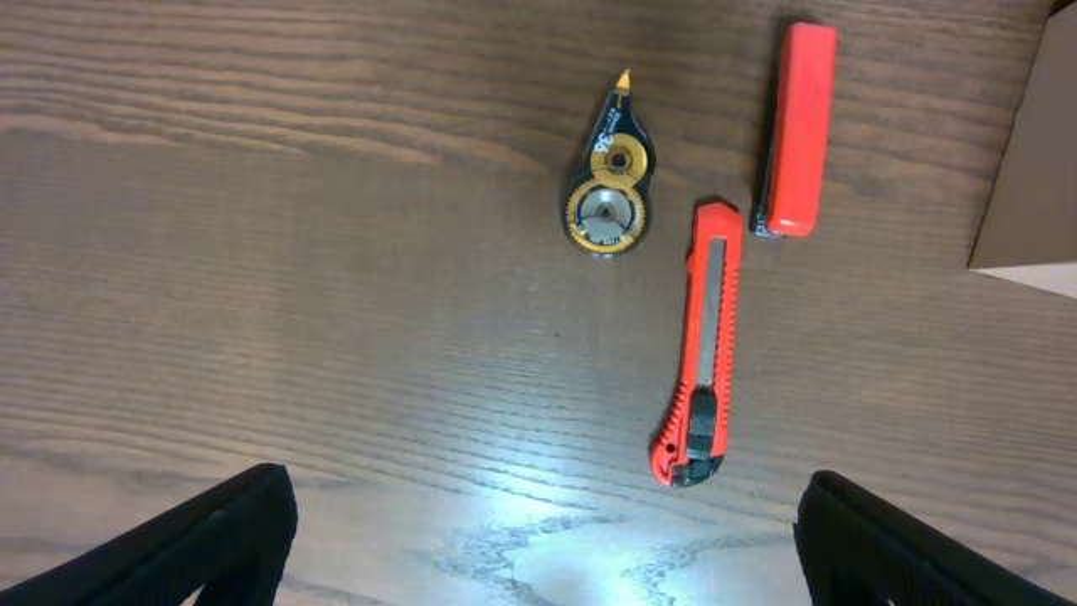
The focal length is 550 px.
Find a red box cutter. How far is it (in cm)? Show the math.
Position in the image: (690, 443)
Edge pixels: (681, 486), (733, 209)
Span in the image = √((733 - 681)² + (486 - 209)²) = 282 px
True span ≈ 14.6 cm
Depth = focal length · true span / span in the image = 550 · 14.6 / 282 = 28.5 cm
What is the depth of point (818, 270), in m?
0.287
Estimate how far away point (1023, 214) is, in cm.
25.5
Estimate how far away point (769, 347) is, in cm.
29.0
